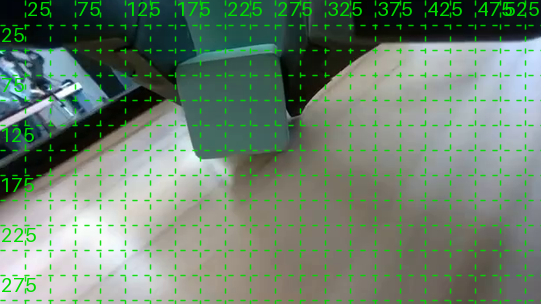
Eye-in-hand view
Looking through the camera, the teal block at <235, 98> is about 8cm away.
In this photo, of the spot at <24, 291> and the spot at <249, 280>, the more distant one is the spot at <24, 291>.
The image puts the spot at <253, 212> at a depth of 8cm.
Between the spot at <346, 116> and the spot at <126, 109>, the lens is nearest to the spot at <346, 116>.
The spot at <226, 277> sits 6cm from the camera.
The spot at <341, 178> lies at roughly 7cm from the camera.
